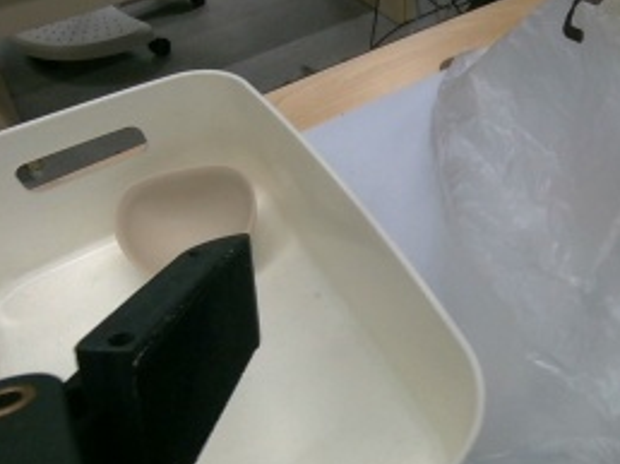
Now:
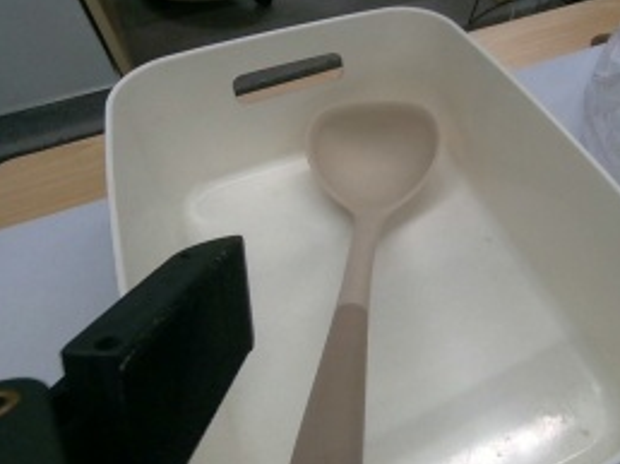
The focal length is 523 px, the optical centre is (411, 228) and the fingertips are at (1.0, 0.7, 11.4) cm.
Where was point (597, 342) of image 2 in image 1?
[417, 392]
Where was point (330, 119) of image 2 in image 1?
[140, 193]
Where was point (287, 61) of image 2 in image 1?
[78, 142]
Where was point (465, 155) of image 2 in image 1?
[287, 209]
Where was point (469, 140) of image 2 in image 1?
[286, 195]
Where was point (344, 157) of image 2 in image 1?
[161, 231]
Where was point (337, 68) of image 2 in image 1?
[143, 140]
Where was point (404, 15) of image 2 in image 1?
[197, 79]
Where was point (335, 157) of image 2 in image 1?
[150, 233]
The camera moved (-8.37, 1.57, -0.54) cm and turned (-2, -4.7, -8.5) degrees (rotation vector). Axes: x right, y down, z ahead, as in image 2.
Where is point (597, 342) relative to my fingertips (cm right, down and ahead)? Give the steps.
In image 1: (417, 392)
Lens distortion: small
Without the rotation = (417, 392) rotated by (2, 4.7, 8.5) degrees = (437, 375)
Parallax in x = 437 - 597 = -160 px
Pixels from centre = 437 - 411 = 26 px
Depth = (focal length · move right - pixels from centre · move ahead) / parallax = (523 · (-8.37) - 26 · (-0.54)) / (-160) = (-4377.51 - (-14.04)) / (-160) = -4363.47 / (-160) = 27.3 cm
Right of the camera = (x - centre x) · depth / focal length = (597 - 411) · 27.3 / 523 = 9.7 cm
Down from the camera = (y - centre y) · depth / focal length = (342 - 228) · 27.3 / 523 = 6.0 cm
From the fingertips = (right, down, depth) - fingertips = (9.7, 6.0, 27.3) - (1.0, 0.7, 11.4) = (8.7, 5.3, 15.9) cm
Between the fingers? no
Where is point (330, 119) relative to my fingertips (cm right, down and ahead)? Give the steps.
In image 1: (140, 193)
Lens distortion: small
Without the rotation = (140, 193) rotated by (2, 4.7, 8.5) degrees = (200, 141)
Parallax in x = 200 - 330 = -130 px
Pixels from centre = 200 - 411 = -211 px
Depth = (focal length · move right - pixels from centre · move ahead) / parallax = (523 · (-8.37) - (-211) · (-0.54)) / (-130) = (-4377.51 - 113.94) / (-130) = -4491.45 / (-130) = 34.5 cm
Right of the camera = (x - centre x) · depth / focal length = (330 - 411) · 34.5 / 523 = -5.3 cm
Down from the camera = (y - centre y) · depth / focal length = (119 - 228) · 34.5 / 523 = -7.2 cm
From the fingertips = (right, down, depth) - fingertips = (-5.3, -7.2, 34.5) - (1.0, 0.7, 11.4) = (-6.3, -7.9, 23.1) cm
Between the fingers? no
